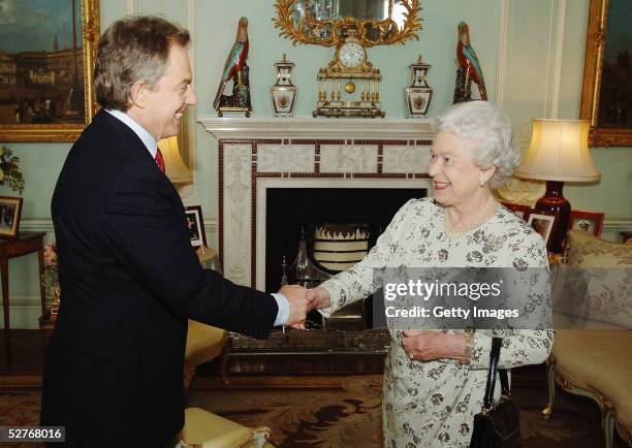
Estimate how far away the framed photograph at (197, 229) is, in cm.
470.7
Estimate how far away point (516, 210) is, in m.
4.54
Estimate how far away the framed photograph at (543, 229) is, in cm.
427.7
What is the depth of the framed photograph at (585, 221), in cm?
457.4
